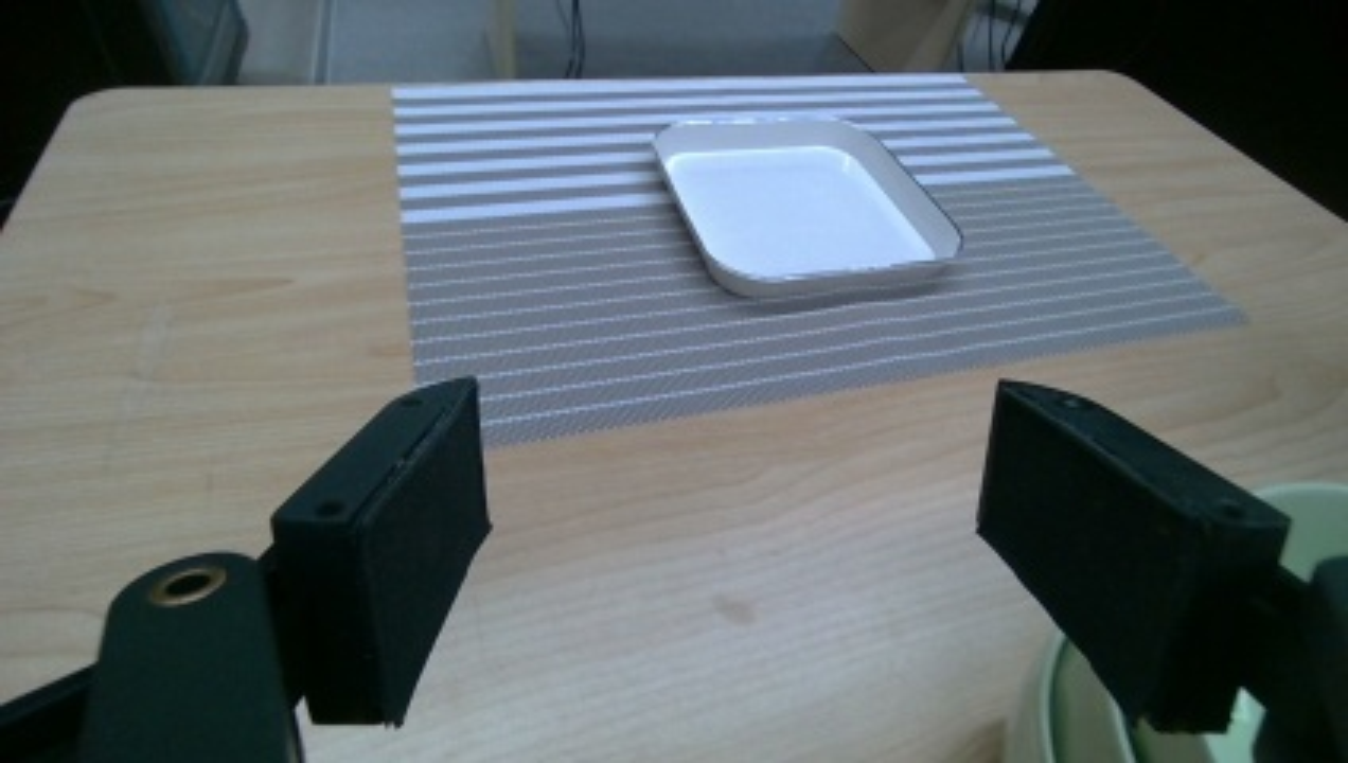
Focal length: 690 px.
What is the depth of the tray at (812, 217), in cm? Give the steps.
True size ≈ 14.7 cm
Edges: (680, 210), (931, 202)
Size in the image = sqrt((931 - 680)^2 + (210 - 202)^2) = 251 px
Depth = focal length * true size / size in the image = 690 * 14.7 / 251 = 40.4 cm
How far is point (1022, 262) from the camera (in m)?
0.402
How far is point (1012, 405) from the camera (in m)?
0.089
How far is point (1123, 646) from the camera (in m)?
0.072
